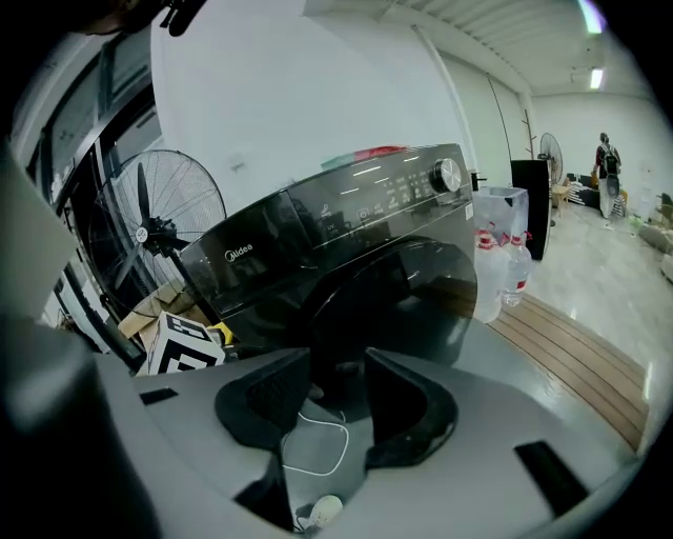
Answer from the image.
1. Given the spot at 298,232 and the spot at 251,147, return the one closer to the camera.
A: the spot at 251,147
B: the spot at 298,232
B: the spot at 298,232
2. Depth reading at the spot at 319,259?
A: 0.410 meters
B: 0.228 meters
B: 0.228 meters
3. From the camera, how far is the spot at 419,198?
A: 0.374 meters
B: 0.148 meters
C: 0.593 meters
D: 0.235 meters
D: 0.235 meters
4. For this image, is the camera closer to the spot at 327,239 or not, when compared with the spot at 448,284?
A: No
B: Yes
B: Yes
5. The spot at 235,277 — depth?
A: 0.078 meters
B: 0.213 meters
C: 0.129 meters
B: 0.213 meters
